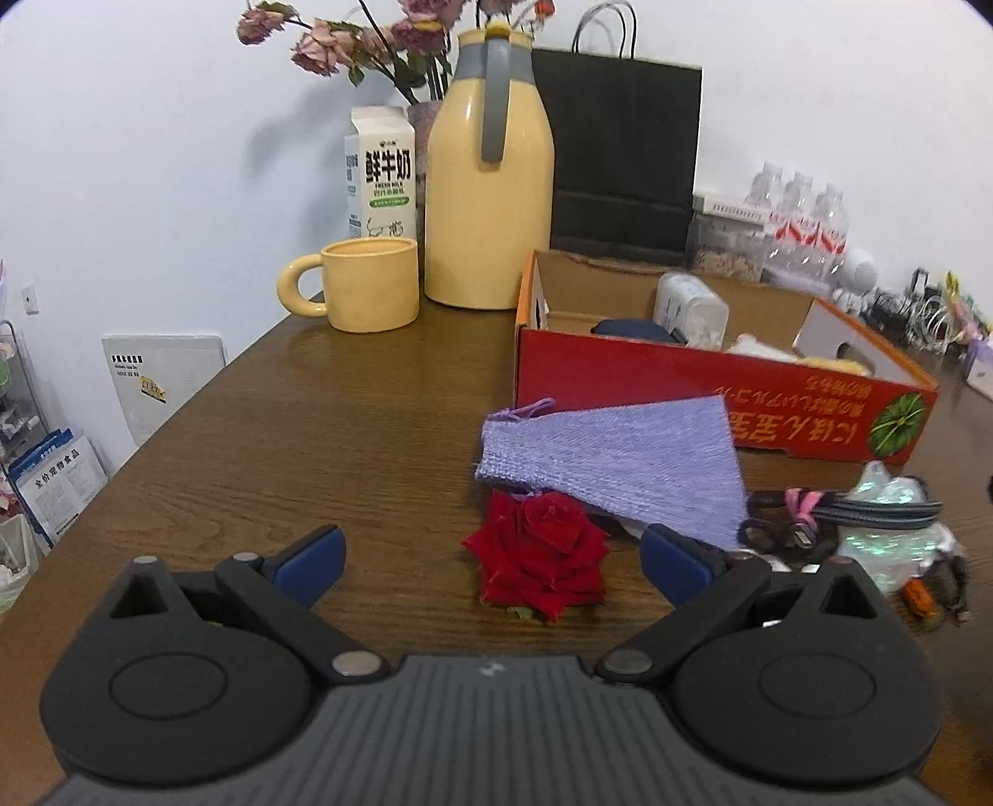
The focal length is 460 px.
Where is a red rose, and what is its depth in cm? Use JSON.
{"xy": [539, 552], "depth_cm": 17.1}
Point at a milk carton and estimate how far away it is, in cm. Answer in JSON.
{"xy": [380, 186], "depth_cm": 49.7}
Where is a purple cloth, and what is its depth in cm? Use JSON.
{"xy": [656, 463], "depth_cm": 22.8}
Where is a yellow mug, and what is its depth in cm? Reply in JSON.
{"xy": [370, 278], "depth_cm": 39.5}
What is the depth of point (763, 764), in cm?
3.5
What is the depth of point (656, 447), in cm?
23.7
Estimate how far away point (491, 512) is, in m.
0.191
